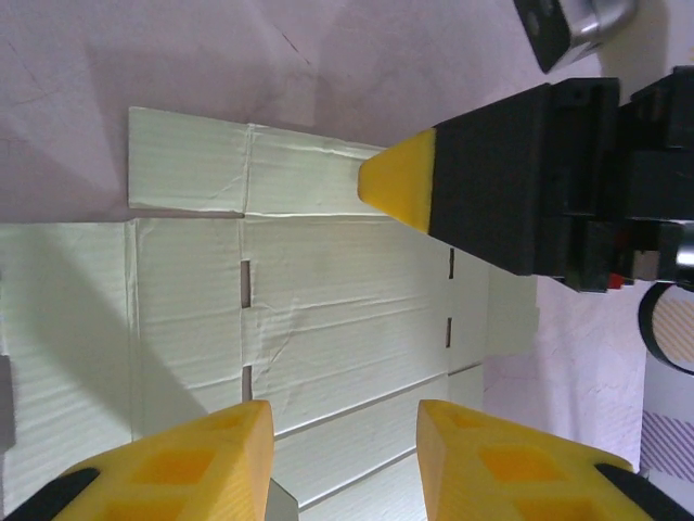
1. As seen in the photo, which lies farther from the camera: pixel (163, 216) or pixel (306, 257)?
pixel (306, 257)
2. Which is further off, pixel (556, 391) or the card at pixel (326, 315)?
pixel (556, 391)
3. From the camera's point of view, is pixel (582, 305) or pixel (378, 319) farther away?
pixel (582, 305)
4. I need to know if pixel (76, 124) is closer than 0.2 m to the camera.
yes
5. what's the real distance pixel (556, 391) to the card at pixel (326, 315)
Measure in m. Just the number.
0.299
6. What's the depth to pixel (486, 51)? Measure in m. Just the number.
0.286
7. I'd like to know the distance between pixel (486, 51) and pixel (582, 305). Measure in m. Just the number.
0.276
